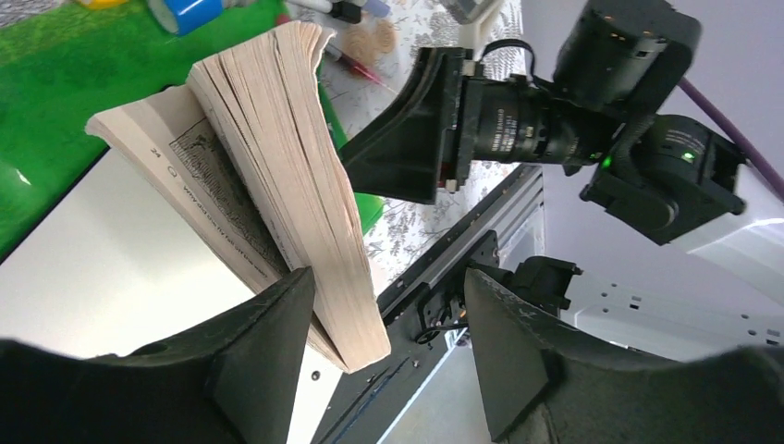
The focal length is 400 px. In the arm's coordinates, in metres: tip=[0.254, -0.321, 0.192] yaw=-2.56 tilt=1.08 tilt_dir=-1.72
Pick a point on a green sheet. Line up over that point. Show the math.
Green sheet: at (88, 60)
Going straight down, the gripper lands at: (365, 271)
Offset right in the picture ≈ -0.040 m
Offset up in the picture ≈ 0.097 m
Picture right, in the arm's axes = (cos(yaw), sin(yaw)) = (cos(-2.56), sin(-2.56)) = (-0.836, -0.549)
Picture up, in the arm's axes = (-sin(yaw), cos(yaw)) = (0.549, -0.836)
Move = offset right × picture right + offset up × picture up = -0.040 × (-0.836, -0.549) + 0.097 × (0.549, -0.836) = (0.087, -0.059) m
New position = tip + move = (0.254, -0.321) + (0.087, -0.059) = (0.341, -0.380) m
Distance to move = √(0.087² + (-0.059)²) = 0.105 m
Lined up to begin with (within 0.02 m)? 0.105 ≥ 0.02, so no
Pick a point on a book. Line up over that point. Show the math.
Book: at (224, 141)
Going straight down, the gripper lands at: (365, 271)
Offset right in the picture ≈ -0.041 m
Offset up in the picture ≈ 0.049 m
Picture right, in the arm's axes = (cos(yaw), sin(yaw)) = (cos(-2.56), sin(-2.56)) = (-0.836, -0.549)
Picture up, in the arm's axes = (-sin(yaw), cos(yaw)) = (0.549, -0.836)
Move = offset right × picture right + offset up × picture up = -0.041 × (-0.836, -0.549) + 0.049 × (0.549, -0.836) = (0.061, -0.018) m
New position = tip + move = (0.254, -0.321) + (0.061, -0.018) = (0.315, -0.339) m
Distance to move = √(0.061² + (-0.018)²) = 0.064 m
Lined up to begin with (within 0.02 m)? 0.064 ≥ 0.02, so no
